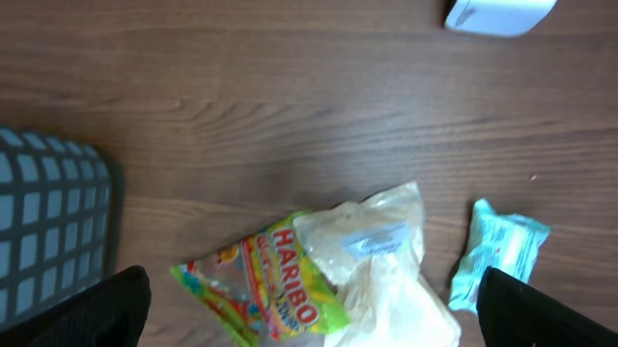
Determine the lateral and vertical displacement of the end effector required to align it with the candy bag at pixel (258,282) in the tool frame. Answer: It's 5.5 cm to the left and 17.5 cm down in the gripper's frame.
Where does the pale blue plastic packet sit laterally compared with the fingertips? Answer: I'd say 20.4 cm to the right.
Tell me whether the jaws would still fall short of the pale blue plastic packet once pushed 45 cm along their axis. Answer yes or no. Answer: No
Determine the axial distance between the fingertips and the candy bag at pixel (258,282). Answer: About 17.5 cm, forward only.
